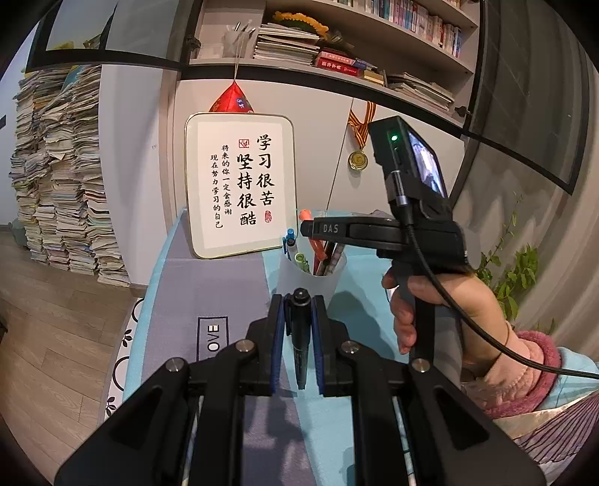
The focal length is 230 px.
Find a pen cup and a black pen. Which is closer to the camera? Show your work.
Pen cup: pixel (292, 277), depth ~ 24.8 cm
Black pen: pixel (300, 309), depth ~ 11.2 cm
Comparison: 11.2 < 24.8
Closer: black pen
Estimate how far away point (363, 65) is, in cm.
52.6
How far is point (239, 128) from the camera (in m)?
0.341
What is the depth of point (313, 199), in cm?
76.2
